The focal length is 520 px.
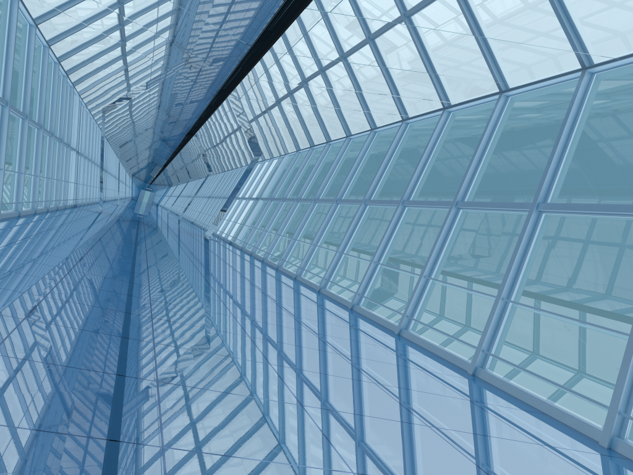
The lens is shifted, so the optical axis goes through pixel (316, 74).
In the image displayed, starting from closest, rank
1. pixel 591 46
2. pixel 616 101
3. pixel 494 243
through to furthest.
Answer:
pixel 591 46
pixel 494 243
pixel 616 101

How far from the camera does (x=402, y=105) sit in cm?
1157

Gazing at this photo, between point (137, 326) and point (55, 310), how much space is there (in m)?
0.70

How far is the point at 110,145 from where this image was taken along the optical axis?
40591mm

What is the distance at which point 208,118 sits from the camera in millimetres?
14901

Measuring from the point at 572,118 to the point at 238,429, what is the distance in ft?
21.4

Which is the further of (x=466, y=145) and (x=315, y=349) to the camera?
(x=466, y=145)

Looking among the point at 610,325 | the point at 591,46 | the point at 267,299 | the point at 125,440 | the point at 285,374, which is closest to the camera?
the point at 125,440

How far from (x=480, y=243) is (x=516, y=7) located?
3798 centimetres

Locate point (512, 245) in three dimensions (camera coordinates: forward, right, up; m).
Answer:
(41.69, 15.64, -13.61)

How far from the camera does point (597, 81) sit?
50.4 metres

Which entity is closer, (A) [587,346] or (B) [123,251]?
(B) [123,251]

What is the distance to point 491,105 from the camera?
45.2 meters

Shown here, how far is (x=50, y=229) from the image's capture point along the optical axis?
11.1 meters

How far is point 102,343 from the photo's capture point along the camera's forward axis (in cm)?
393

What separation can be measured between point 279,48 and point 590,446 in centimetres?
561

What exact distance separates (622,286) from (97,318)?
52.3 m

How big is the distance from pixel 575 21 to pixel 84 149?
21281 millimetres

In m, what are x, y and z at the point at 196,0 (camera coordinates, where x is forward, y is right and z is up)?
(7.16, -1.64, 1.00)

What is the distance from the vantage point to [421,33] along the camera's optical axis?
674cm

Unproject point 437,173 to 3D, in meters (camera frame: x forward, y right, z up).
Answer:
(38.69, 8.93, -7.33)

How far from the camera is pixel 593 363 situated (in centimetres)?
4291

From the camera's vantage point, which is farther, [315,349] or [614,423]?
[315,349]
